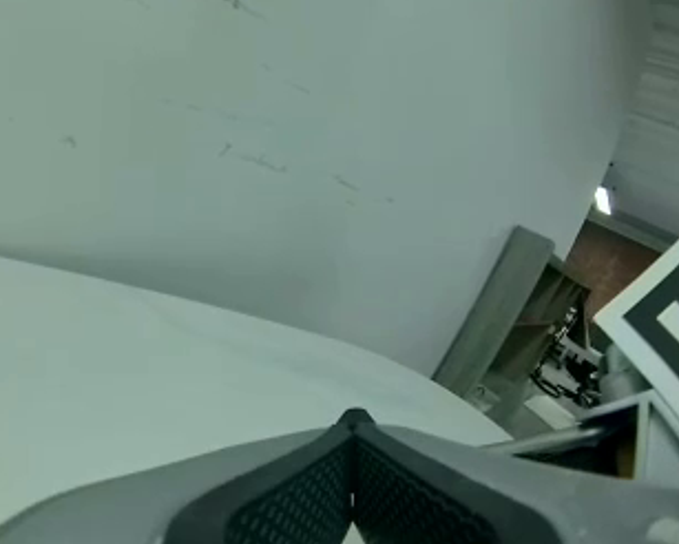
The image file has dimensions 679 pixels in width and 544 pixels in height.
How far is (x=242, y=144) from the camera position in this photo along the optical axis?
1.239ft

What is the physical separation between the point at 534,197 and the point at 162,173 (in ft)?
3.423

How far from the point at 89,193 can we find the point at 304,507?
1.194 ft

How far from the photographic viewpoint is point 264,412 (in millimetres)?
266

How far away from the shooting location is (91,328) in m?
0.254

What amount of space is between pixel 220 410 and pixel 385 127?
1.472 ft

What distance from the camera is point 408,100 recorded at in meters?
0.491

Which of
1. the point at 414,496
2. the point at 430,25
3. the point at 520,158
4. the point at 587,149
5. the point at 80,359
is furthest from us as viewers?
the point at 587,149

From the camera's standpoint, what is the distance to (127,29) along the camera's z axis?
24.9 cm

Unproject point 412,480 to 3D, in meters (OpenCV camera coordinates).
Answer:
(0.018, 0.053, 0.075)

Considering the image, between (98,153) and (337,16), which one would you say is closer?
(98,153)

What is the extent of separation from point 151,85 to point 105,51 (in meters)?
0.057

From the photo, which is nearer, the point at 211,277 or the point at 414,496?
the point at 414,496

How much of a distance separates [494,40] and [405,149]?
0.313m

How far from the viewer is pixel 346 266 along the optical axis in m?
0.583

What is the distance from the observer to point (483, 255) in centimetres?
90.9

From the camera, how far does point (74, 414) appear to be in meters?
0.178

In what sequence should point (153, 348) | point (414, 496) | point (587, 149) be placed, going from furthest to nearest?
1. point (587, 149)
2. point (153, 348)
3. point (414, 496)

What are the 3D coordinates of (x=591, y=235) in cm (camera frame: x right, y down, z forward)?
(442.9, -63.2, 496.8)

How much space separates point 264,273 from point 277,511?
42.8cm

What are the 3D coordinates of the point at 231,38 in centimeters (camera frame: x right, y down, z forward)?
(-12.0, -25.1, 31.0)

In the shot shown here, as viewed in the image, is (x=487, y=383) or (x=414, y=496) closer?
(x=414, y=496)

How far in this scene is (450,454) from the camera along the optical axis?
0.082m
